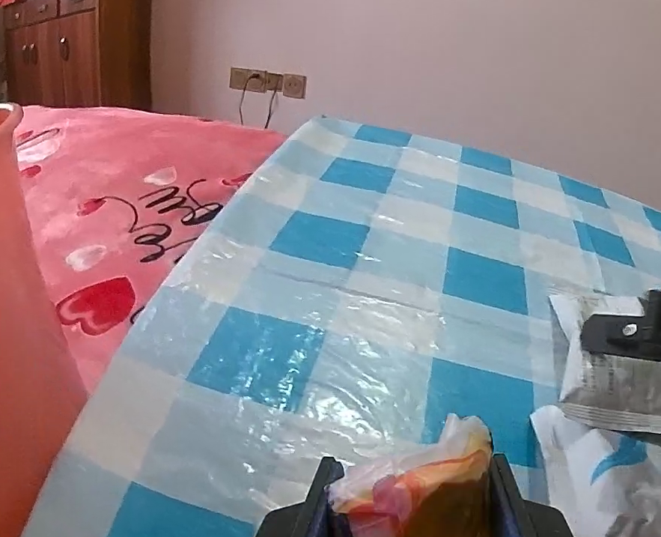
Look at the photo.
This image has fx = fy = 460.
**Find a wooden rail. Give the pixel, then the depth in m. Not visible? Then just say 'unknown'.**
unknown

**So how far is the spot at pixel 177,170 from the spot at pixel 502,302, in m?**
0.527 meters.

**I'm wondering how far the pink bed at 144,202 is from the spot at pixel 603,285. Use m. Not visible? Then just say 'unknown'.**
0.538 meters.

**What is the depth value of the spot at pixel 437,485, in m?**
0.085 meters.

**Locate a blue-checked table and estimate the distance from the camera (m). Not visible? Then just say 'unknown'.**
346,284, 0.275 meters

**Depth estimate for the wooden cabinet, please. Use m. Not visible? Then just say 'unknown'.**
1.603 meters.

